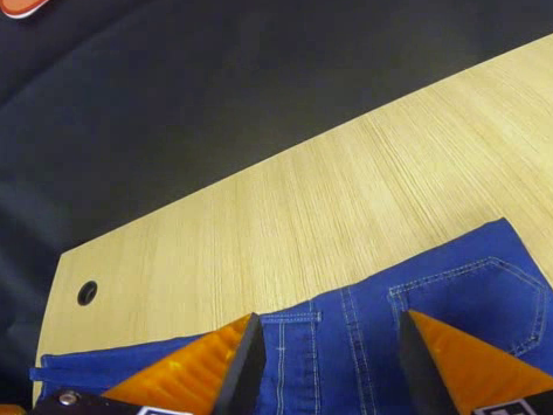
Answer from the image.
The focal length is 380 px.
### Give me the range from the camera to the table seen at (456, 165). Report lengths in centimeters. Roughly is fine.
37

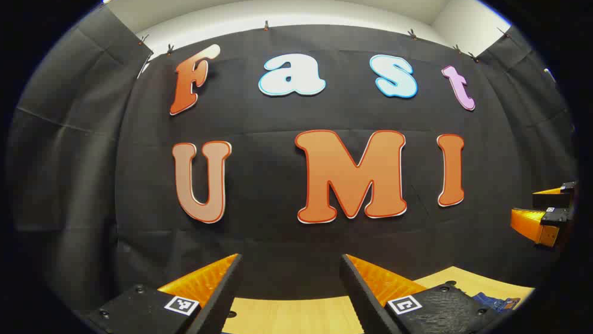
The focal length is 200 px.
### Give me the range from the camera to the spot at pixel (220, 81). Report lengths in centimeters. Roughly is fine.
67

